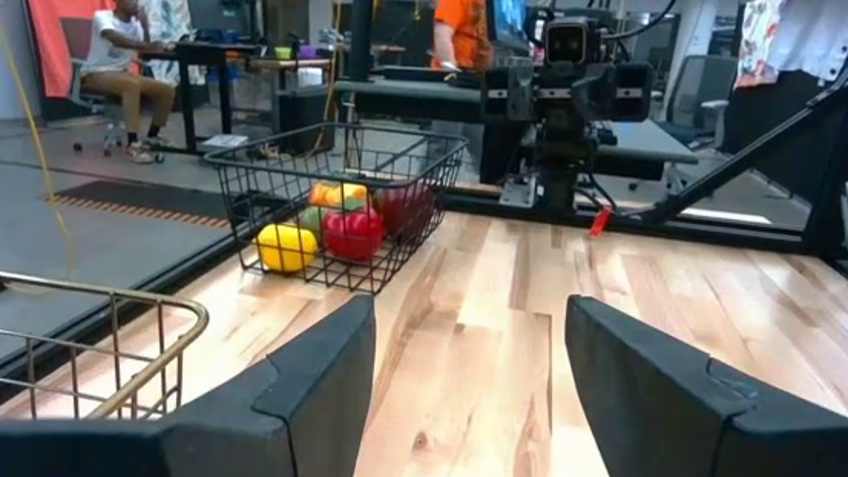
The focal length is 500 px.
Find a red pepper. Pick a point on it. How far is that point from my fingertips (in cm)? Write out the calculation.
Where the fingertips would meet: at (473, 315), depth ≈ 11.0 cm
Red pepper: at (350, 226), depth ≈ 54.5 cm
Forward = object depth − fingertip depth = 54.5 − 11.0 = 43.5 cm
Right of the fingertips ≈ -9.5 cm
Down from the fingertips ≈ -2.2 cm
Total distance = √(forward² + right² + down²) = √(43.5² + (-9.5)² + (-2.2)²) = 44.6 cm
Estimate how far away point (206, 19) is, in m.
3.916
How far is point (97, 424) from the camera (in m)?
0.036
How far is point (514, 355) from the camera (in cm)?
42.2
